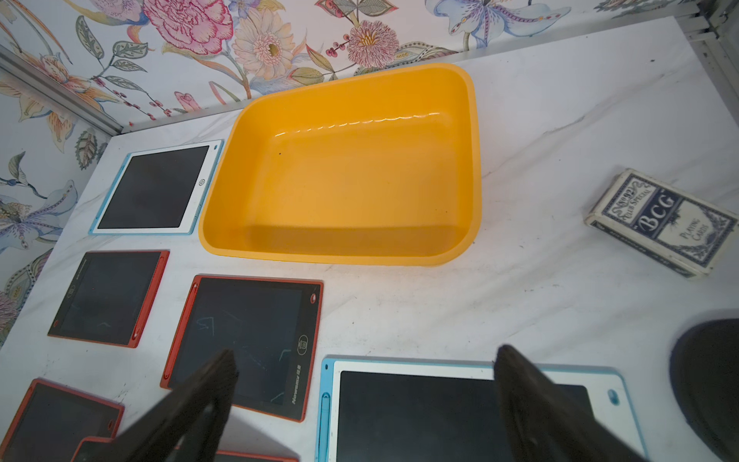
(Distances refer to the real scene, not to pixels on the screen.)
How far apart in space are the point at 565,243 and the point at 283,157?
408 millimetres

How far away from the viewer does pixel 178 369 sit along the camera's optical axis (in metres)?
0.352

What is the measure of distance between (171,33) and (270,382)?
0.563 m

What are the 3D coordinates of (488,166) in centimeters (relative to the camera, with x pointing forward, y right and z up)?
(33.4, 16.5, 6.7)

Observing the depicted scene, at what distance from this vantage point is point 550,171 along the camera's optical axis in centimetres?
31.0

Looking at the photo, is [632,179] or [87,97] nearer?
[632,179]

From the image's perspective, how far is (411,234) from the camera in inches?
12.81

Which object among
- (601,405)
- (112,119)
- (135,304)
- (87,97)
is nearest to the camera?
(601,405)

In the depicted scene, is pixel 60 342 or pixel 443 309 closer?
pixel 443 309

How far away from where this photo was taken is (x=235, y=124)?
40.6 cm

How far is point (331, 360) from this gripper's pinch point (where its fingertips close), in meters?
0.229

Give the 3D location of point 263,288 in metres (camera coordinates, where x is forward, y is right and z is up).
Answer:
(0.360, -0.135, -0.087)

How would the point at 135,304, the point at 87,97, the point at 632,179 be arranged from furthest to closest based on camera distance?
the point at 87,97
the point at 135,304
the point at 632,179

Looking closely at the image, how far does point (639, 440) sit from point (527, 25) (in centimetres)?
49.1

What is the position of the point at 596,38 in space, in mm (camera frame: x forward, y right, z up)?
(359, 329, 238)

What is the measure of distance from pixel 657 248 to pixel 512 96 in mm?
234

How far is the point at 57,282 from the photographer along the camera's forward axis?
50.3 centimetres

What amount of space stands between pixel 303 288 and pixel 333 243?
6.8 cm

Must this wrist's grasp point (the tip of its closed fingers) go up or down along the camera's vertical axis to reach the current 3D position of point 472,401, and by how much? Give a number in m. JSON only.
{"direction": "down", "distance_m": 0.110}

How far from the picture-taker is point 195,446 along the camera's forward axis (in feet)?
0.257

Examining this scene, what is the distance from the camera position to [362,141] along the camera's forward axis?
401mm

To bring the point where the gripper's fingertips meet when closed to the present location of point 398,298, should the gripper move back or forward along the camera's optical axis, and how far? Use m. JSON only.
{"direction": "forward", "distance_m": 0.212}

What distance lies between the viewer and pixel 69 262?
0.515 m

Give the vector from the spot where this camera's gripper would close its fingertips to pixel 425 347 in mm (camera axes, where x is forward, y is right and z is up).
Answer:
(185, 70, -76)

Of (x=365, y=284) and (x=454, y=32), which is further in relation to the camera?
(x=454, y=32)

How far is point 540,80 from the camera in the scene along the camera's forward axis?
1.180 feet

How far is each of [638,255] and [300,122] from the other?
0.457 meters
